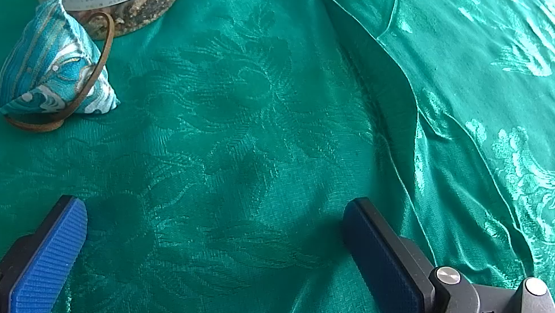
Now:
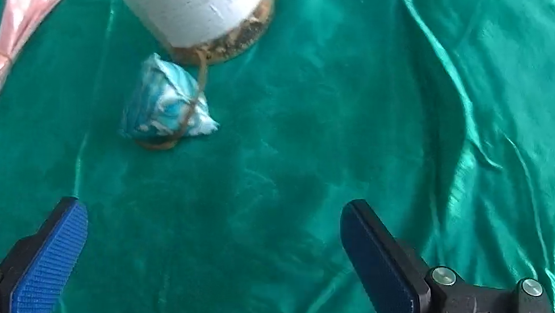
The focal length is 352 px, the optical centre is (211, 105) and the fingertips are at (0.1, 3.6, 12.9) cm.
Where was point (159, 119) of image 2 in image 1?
[50, 83]
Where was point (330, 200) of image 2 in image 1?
[280, 182]
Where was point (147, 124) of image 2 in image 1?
[32, 92]
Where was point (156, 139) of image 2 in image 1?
[38, 116]
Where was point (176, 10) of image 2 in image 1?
out of view
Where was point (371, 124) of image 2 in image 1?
[309, 101]
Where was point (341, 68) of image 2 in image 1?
[264, 46]
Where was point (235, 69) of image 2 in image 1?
[137, 44]
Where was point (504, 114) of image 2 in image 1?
[437, 93]
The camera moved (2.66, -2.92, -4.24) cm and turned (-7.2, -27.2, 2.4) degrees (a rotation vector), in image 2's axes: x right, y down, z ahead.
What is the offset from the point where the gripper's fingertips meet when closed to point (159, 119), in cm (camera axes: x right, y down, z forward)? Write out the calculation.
In image 1: (50, 83)
Lens distortion: large, but it has little effect on this depth
Without the rotation = (50, 83) rotated by (7.2, 27.2, -2.4) degrees = (225, 44)
Parallax in y = 44 − 119 = -75 px
Pixels from centre = 44 − 105 = -61 px
Depth = (focal length × move down − pixels from centre × move ahead) / parallax = (352 × (-2.92) − (-61) × (-4.24)) / (-75) = (-1027.84 − 258.64) / (-75) = -1286.48 / (-75) = 17.2 cm
Right of the camera = (x − centre x) × depth / focal length = (159 − 211) × 17.2 / 352 = -2.5 cm
Down from the camera = (y − centre y) × depth / focal length = (119 − 105) × 17.2 / 352 = 0.7 cm
Offset = (right, down, depth) − fingertips = (-2.5, 0.7, 17.2) − (0.1, 3.6, 12.9) = (-2.6, -2.9, 4.3) cm
Is that point where the fingertips would close? no
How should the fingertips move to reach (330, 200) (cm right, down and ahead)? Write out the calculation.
In image 1: (280, 182)
Lens distortion: small
Without the rotation = (280, 182) rotated by (7.2, 27.2, -2.4) degrees = (488, 141)
Parallax in x = 488 − 330 = 158 px
Pixels from centre = 488 − 211 = 277 px
Depth = (focal length × move right − pixels from centre × move ahead) / parallax = (352 × 2.66 − 277 × (-4.24)) / 158 = (936.32 − (-1174.48)) / 158 = 2110.8 / 158 = 13.4 cm
Right of the camera ≈ 4.9 cm
Down from the camera ≈ 3.8 cm
Offset = (right, down, depth) − fingertips = (4.9, 3.8, 13.4) − (0.1, 3.6, 12.9) = (4.8, 0.2, 0.5) cm
Is that point where the fingertips would close? maybe
